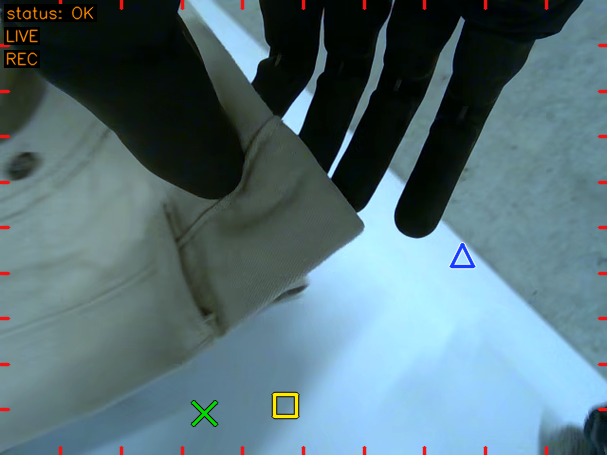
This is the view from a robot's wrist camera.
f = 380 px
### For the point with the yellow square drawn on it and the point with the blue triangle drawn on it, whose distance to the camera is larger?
The point with the blue triangle drawn on it

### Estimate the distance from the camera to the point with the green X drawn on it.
About 19.2 cm

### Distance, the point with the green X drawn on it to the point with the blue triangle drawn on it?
About 41.4 cm

